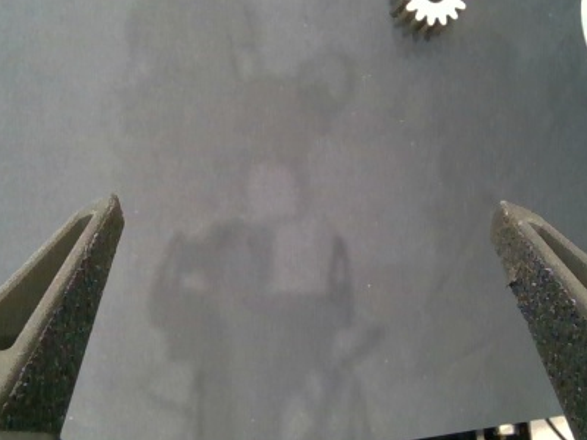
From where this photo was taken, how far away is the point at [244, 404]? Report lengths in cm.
About 31.7 cm
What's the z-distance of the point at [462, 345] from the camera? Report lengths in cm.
About 33.6 cm
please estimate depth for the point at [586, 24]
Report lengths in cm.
About 33.4 cm
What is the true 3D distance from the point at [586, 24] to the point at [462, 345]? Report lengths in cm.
About 23.5 cm
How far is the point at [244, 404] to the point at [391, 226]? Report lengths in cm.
About 15.6 cm
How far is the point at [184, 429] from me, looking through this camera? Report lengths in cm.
About 31.2 cm
